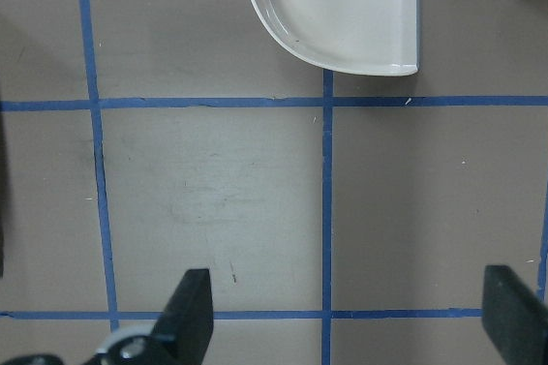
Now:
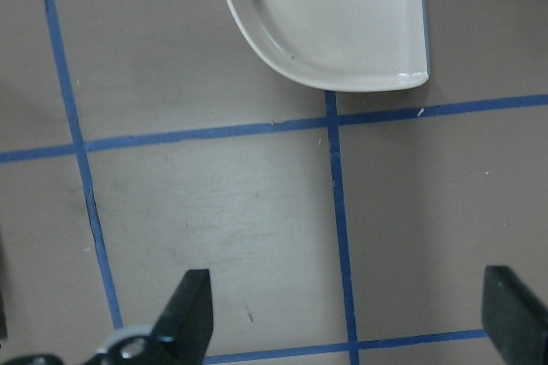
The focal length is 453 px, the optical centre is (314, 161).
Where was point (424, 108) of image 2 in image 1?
[411, 98]
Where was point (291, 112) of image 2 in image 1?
[291, 90]
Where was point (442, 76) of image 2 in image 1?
[430, 70]
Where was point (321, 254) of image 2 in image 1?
[306, 224]
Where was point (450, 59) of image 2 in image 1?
[438, 56]
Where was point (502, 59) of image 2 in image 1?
[483, 60]
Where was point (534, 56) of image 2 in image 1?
[513, 61]
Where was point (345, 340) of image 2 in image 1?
[319, 308]
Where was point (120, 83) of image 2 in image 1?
[139, 48]
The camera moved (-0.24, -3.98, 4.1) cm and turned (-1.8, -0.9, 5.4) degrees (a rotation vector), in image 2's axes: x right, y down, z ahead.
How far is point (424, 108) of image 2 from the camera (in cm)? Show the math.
In image 1: (411, 98)
Lens distortion: small
Corrected for the turn = (411, 98) rotated by (1.8, 0.9, -5.4) degrees = (412, 74)
Shift in y = 74 - 108 = -34 px
Pixels from centre = 74 - 161 = -87 px
Depth = (focal length × move down - pixels from centre × move ahead) / shift = (453 × (-3.98) - (-87) × 4.1) / (-34) = (-1802.94 - (-356.7)) / (-34) = -1446.24 / (-34) = 42.5 cm
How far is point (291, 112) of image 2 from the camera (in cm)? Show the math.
In image 1: (291, 90)
Lens distortion: small
Corrected for the turn = (291, 90) rotated by (1.8, 0.9, -5.4) degrees = (291, 78)
Shift in y = 78 - 112 = -34 px
Pixels from centre = 78 - 161 = -83 px
Depth = (focal length × move down - pixels from centre × move ahead) / shift = (453 × (-3.98) - (-83) × 4.1) / (-34) = (-1802.94 - (-340.3)) / (-34) = -1462.64 / (-34) = 43.0 cm
